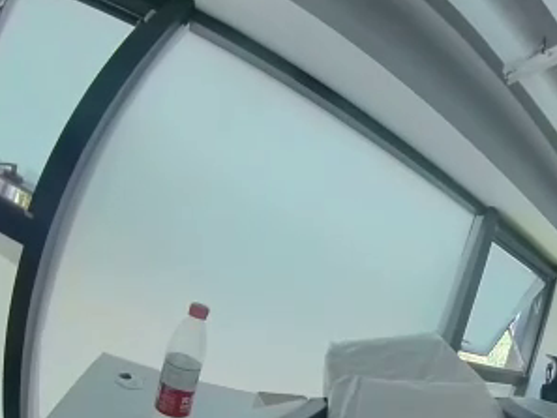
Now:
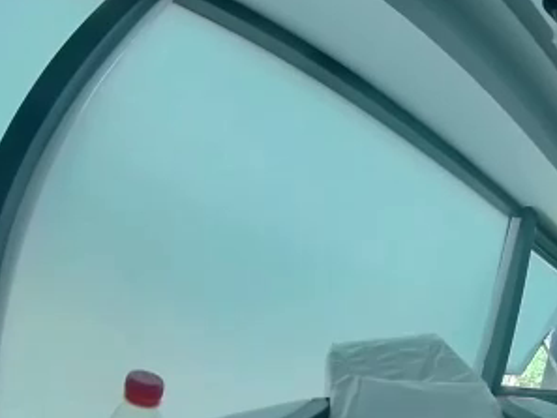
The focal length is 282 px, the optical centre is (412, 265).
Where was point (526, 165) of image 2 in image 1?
[482, 173]
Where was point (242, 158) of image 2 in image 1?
[247, 164]
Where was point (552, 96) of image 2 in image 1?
[509, 114]
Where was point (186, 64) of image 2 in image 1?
[201, 85]
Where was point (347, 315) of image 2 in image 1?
[325, 290]
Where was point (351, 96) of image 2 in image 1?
[335, 112]
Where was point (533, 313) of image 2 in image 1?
[497, 301]
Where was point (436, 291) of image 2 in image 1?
[401, 275]
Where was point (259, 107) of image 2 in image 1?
[260, 122]
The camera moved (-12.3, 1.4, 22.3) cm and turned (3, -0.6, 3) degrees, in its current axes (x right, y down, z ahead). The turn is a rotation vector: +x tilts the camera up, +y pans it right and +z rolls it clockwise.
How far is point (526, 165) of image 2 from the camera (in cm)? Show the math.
Match in image 1: (482, 173)
Lens distortion: too large to triangulate
Depth by eye ≈ 99.3 cm
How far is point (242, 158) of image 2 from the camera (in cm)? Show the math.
Match in image 1: (247, 164)
Lens distortion: too large to triangulate
Depth by eye ≈ 67.5 cm
